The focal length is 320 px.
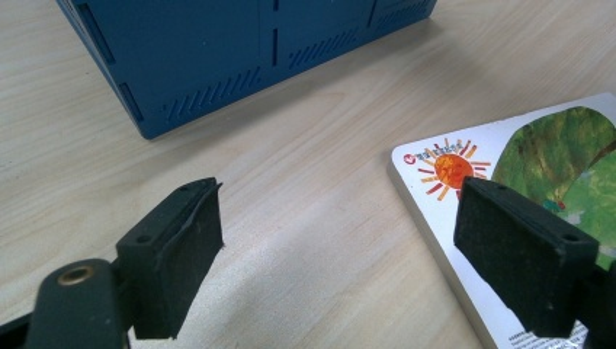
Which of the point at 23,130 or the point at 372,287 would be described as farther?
the point at 23,130

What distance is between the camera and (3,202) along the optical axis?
0.483 feet

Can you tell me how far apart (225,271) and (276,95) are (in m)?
0.114

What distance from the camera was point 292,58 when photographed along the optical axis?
20.0cm

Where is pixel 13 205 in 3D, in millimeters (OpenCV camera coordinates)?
(-138, 15, 147)

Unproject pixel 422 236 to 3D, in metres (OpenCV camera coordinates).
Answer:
(0.059, 0.032, 0.163)

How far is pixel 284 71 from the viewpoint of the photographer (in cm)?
20.5

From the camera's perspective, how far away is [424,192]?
0.544 feet

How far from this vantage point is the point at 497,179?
0.571 ft

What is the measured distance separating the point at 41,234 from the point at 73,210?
16mm

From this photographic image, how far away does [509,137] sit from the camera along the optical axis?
19.1 centimetres

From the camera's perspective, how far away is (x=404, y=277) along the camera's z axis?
15.1 cm

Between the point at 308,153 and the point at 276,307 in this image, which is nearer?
the point at 276,307

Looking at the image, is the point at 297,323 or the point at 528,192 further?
the point at 528,192

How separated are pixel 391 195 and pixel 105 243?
144mm

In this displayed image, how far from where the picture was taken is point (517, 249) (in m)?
0.071

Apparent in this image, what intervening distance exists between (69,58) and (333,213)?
0.192 meters

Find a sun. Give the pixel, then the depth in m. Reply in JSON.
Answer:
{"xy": [452, 172], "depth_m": 0.174}
